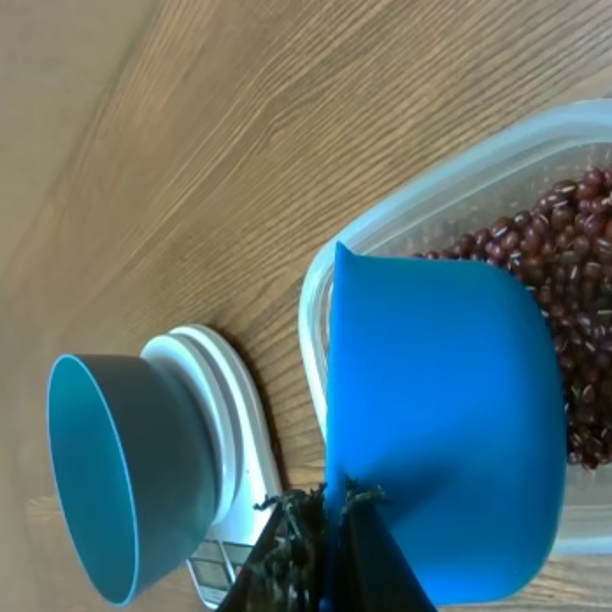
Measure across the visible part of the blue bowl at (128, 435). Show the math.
True size ≈ 14.0 cm
Opposite edges: (111, 356), (156, 580)
Apparent size = sqrt((156 - 111)^2 + (580 - 356)^2) = 228 px
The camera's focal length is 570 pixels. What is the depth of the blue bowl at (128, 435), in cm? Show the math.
Distance = focal length * true size / apparent size = 570 * 14.0 / 228 = 35.0 cm
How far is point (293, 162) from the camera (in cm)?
34.1
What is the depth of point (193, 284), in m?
0.45
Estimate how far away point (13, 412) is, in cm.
101.5
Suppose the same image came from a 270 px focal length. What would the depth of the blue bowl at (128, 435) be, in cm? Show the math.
Distance = focal length * true size / apparent size = 270 * 14.0 / 228 = 16.6 cm
